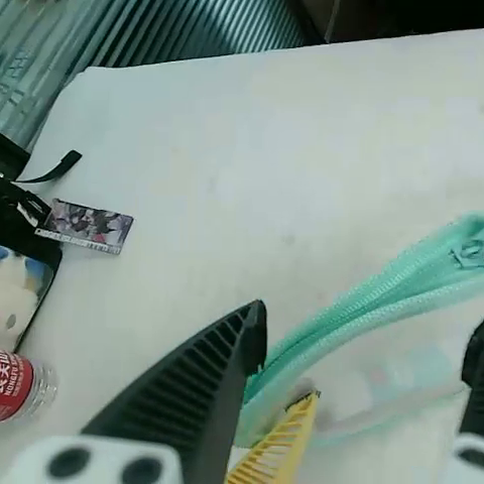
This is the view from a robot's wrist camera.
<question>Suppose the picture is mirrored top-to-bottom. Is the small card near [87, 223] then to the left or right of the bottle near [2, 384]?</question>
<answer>right</answer>
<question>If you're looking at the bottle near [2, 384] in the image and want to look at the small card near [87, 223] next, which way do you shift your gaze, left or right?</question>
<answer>right</answer>
